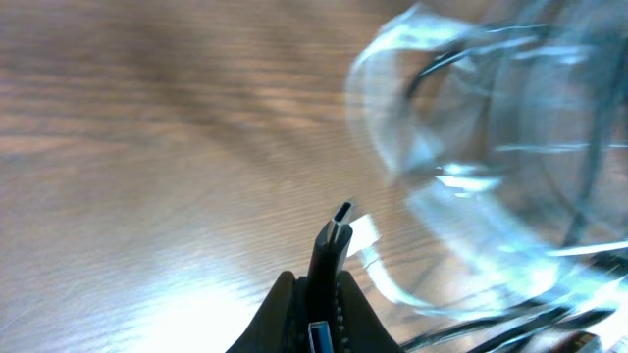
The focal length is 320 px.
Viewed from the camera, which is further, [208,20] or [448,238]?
[448,238]

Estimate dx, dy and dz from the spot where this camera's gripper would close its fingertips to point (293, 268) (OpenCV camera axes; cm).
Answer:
(-2.1, 5.5, 21.6)

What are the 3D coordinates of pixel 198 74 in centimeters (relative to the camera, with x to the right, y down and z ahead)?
(-10.7, -9.4, 28.9)

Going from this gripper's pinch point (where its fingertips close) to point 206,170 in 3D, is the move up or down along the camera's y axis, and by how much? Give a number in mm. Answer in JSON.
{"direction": "up", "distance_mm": 40}

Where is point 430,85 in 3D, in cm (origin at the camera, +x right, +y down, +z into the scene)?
(14.9, -12.0, 41.7)

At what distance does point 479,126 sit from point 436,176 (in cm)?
11.3

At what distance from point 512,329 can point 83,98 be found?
54.9 cm

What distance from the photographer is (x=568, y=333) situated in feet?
1.50

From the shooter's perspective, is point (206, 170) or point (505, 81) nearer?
point (206, 170)

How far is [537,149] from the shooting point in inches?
19.32

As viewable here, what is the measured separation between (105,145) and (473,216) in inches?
16.64

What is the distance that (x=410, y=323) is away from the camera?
366mm

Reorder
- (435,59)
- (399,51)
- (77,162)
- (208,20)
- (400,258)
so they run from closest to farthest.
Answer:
(77,162)
(208,20)
(400,258)
(399,51)
(435,59)

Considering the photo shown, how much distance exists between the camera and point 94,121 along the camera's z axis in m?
0.25

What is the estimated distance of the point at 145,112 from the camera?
0.875 ft

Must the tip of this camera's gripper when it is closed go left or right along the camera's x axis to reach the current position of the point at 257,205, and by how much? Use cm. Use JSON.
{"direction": "left", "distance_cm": 5.4}

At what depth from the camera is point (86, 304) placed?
23.6 centimetres

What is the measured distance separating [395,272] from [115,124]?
1.031ft

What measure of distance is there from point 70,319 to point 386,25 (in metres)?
0.43

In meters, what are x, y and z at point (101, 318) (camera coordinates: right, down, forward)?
(-0.163, 0.107, 0.239)

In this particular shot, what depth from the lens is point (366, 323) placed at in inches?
2.56

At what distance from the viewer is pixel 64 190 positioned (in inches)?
9.33

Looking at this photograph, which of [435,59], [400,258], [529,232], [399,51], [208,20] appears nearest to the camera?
[208,20]

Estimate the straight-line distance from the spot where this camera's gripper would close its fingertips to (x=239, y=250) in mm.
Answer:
209

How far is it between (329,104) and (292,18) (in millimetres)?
99

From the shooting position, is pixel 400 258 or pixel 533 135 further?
pixel 533 135

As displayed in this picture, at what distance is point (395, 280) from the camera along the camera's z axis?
36.3cm
